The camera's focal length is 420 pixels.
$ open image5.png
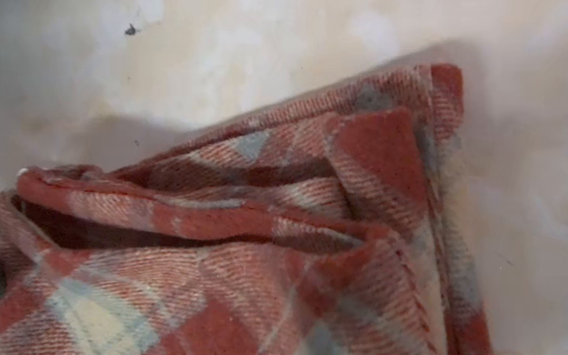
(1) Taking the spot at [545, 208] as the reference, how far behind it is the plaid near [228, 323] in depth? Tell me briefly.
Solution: The plaid near [228, 323] is farther by 22 mm.
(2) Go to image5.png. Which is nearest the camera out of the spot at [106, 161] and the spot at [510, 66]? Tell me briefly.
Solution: It looks like the spot at [510, 66] is nearer.
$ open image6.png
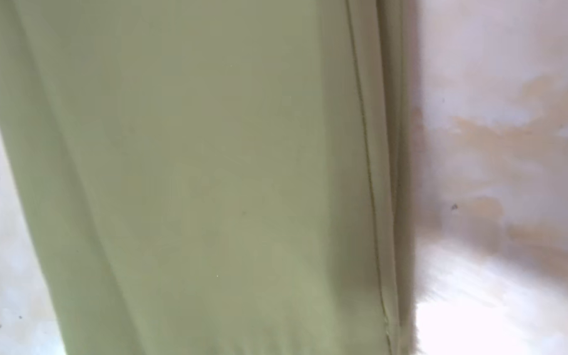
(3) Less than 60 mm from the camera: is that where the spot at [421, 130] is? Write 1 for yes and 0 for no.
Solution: 0
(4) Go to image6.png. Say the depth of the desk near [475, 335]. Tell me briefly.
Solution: That's 141 mm.
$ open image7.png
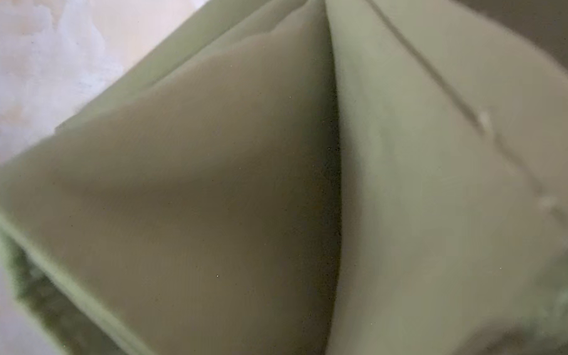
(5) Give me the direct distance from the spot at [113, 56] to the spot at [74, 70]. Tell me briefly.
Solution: 21 mm or so.
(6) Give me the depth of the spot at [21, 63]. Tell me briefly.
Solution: About 195 mm.
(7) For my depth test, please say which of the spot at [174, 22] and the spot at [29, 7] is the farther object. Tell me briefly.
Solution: The farther one is the spot at [29, 7].
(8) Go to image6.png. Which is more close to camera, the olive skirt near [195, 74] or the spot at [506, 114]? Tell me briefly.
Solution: Closer: the spot at [506, 114]
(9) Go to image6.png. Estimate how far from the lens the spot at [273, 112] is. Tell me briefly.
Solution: It's about 153 mm away.
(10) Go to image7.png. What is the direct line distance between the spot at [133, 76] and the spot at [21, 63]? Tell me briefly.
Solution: Roughly 63 mm.
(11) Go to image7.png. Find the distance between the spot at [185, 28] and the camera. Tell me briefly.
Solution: Roughly 158 mm.
